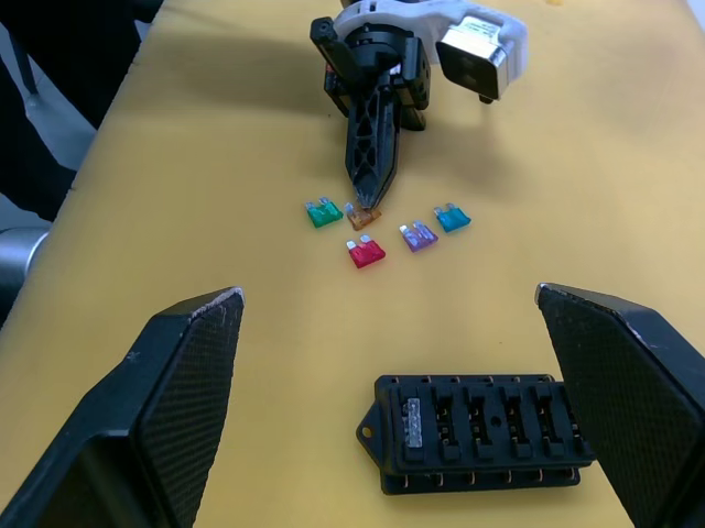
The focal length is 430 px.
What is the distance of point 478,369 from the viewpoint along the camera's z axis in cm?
21.8

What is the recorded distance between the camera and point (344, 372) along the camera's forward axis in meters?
0.208

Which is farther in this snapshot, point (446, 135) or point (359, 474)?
point (446, 135)

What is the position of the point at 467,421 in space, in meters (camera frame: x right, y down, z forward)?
(0.049, 0.068, 0.184)

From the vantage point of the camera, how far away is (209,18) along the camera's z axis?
0.338 metres

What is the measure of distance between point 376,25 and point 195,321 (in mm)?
248

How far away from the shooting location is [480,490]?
0.184 meters

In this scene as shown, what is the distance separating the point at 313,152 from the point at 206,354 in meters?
0.219

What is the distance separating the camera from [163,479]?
6.2 cm

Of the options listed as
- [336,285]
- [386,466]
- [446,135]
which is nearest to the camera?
[386,466]

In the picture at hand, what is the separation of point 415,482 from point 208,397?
13.6 centimetres

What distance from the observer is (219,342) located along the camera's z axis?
8.7 cm

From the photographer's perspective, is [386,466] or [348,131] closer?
[386,466]

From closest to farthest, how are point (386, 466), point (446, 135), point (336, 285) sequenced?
point (386, 466)
point (336, 285)
point (446, 135)

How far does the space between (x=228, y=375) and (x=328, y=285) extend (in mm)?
144

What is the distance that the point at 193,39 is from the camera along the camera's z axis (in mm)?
324

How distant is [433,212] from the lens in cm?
26.7

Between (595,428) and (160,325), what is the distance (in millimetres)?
81

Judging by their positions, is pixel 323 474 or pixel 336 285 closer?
pixel 323 474

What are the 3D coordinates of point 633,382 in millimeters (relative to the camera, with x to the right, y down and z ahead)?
(45, 19, 68)

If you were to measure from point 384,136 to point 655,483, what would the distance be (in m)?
0.231

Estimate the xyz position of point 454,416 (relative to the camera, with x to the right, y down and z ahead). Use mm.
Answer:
(43, 65, 184)

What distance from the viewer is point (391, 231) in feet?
0.844
